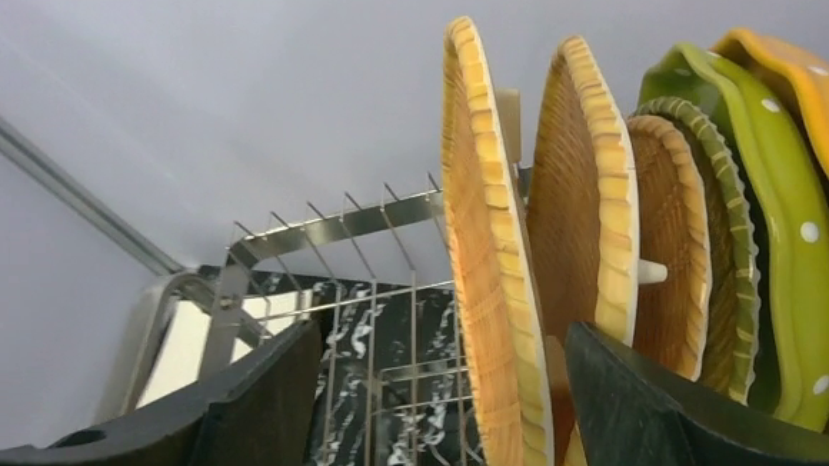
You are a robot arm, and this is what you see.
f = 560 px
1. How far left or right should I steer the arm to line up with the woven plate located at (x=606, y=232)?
Right 43 mm
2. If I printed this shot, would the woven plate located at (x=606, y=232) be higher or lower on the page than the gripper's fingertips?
Higher
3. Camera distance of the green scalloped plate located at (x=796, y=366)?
Approximately 169 mm
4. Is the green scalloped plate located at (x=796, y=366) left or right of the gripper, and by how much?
Right 108 mm
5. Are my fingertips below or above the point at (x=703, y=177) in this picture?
Below
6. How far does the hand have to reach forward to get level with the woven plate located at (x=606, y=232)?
Approximately 17 mm
